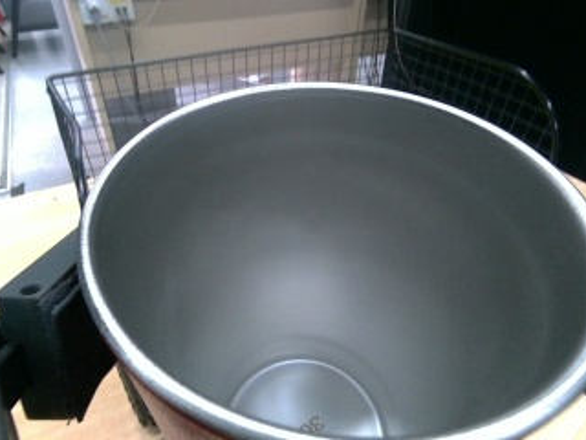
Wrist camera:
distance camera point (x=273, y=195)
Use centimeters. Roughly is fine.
12
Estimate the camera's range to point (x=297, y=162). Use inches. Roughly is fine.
5
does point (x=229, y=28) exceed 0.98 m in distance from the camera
yep
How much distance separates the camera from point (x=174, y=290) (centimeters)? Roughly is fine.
10
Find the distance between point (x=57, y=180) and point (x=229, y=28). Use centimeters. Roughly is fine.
94
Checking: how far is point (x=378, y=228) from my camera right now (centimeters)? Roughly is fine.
12
